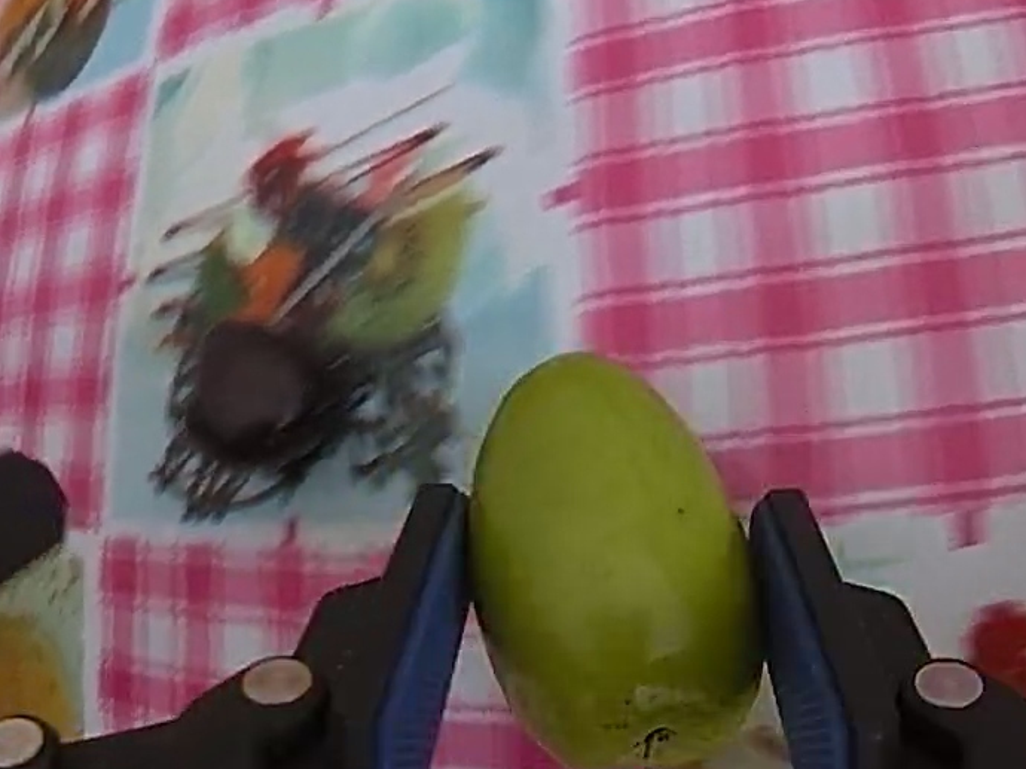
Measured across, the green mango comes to 3.5 cm.
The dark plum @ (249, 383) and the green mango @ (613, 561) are 8.7 cm apart.
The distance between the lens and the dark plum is 15.8 cm.
